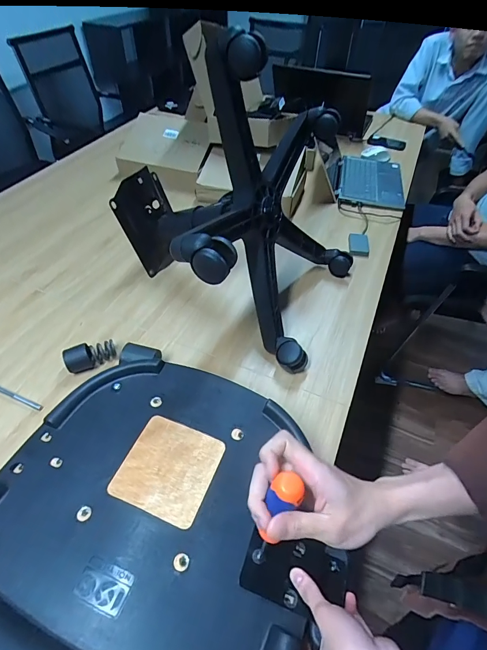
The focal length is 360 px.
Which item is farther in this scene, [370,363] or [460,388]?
[370,363]

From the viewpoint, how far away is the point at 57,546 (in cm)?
43.1

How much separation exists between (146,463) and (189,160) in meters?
1.032

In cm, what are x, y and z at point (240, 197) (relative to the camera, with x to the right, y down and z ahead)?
(-0.6, -23.3, 64.8)

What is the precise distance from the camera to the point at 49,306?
2.683 ft

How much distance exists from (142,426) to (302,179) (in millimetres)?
984

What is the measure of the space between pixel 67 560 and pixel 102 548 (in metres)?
0.040

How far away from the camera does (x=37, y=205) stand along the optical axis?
3.807ft

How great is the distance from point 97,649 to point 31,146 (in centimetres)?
238.9

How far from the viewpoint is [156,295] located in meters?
0.831

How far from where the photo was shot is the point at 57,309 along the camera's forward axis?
81.1 cm

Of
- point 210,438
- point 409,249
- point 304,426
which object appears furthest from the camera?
point 409,249

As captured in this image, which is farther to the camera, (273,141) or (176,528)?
(273,141)

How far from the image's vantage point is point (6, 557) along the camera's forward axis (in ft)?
1.387

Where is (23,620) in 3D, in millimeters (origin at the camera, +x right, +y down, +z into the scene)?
(-232, 312, 375)

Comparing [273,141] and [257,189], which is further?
[273,141]

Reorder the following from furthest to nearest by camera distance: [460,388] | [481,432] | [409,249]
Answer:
[460,388] → [409,249] → [481,432]

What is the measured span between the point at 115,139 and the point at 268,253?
0.882 m

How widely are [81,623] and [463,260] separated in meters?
1.326

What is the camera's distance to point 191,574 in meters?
0.420

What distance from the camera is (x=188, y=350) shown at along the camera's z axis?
0.730 metres

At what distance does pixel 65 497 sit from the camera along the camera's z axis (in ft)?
1.561

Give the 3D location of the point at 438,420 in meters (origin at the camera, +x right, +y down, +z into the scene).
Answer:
(0.842, 0.413, 1.537)
